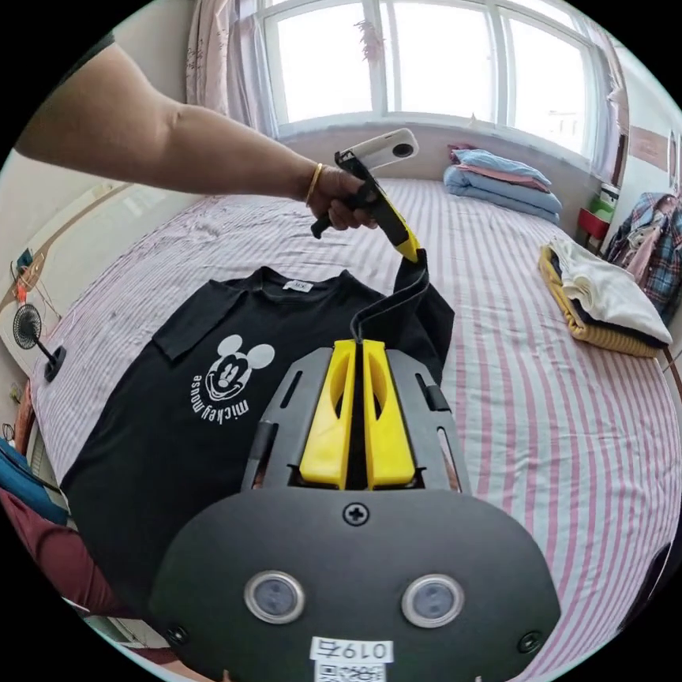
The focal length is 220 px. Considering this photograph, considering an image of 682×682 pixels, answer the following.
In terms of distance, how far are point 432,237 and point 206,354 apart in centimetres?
72.7

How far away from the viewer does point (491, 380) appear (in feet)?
1.015

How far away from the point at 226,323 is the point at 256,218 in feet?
2.709

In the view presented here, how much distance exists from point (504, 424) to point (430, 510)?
1.050ft

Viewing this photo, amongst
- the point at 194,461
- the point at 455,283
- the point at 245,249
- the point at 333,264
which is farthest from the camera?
the point at 245,249

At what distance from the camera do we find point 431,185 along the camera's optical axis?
3.749ft

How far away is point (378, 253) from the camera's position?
59.9 cm

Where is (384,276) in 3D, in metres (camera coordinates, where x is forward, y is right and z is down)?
(0.521, 0.104, -0.158)

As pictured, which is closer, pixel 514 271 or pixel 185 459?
pixel 185 459

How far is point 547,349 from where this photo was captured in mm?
322

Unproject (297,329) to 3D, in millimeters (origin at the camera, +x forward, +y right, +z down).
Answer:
(433, -87, -23)

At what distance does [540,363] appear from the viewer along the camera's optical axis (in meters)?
0.308

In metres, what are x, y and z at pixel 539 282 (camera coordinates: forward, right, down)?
(0.452, 0.556, -0.170)

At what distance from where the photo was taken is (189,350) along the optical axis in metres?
0.439

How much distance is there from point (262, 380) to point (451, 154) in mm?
1690

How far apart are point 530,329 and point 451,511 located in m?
0.493

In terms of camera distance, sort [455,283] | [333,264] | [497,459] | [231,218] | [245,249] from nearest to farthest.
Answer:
1. [497,459]
2. [455,283]
3. [333,264]
4. [245,249]
5. [231,218]

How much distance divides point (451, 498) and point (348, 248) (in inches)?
26.65

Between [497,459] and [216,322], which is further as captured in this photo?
[216,322]

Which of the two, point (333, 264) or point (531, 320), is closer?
point (531, 320)

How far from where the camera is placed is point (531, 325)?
0.366 m

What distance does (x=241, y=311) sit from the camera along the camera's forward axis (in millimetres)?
496

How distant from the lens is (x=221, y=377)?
1.233 ft
